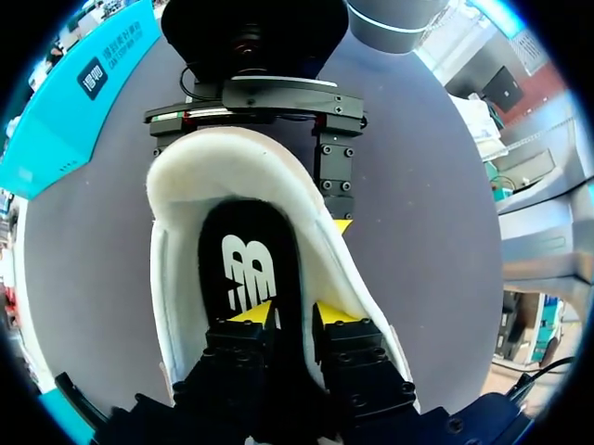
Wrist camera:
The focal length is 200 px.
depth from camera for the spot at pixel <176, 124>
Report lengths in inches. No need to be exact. about 3 inches
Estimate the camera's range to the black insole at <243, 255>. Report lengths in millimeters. about 109 millimeters
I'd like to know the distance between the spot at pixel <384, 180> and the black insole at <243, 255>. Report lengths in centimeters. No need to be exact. about 15 centimeters
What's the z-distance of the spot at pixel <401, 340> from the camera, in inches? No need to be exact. about 6 inches
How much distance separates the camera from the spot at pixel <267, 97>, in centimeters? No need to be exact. about 8 centimeters
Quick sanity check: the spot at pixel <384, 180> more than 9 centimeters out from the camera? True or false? true
